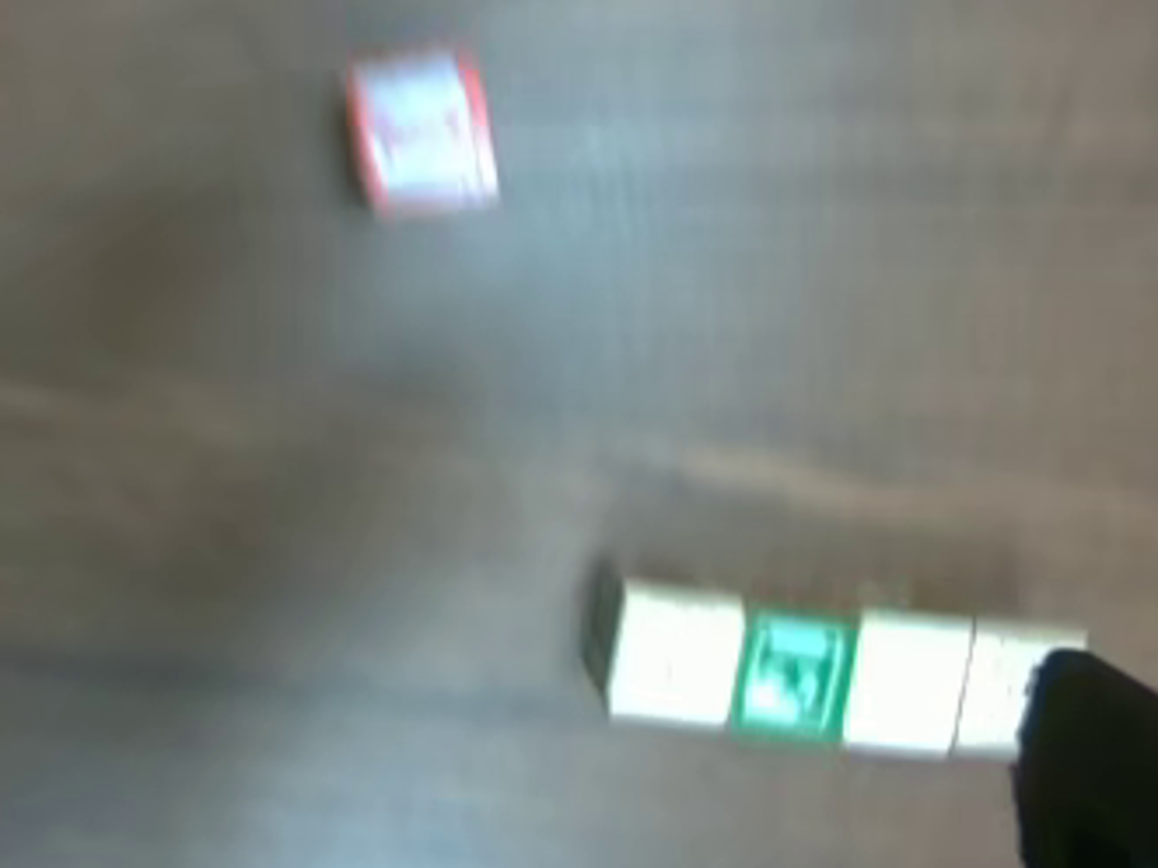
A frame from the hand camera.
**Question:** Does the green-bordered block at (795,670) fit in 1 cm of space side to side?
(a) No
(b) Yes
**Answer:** (a) No

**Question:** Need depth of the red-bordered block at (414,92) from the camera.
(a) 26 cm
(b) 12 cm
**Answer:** (a) 26 cm

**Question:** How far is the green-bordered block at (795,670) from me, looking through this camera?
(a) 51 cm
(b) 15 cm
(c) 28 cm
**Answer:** (c) 28 cm

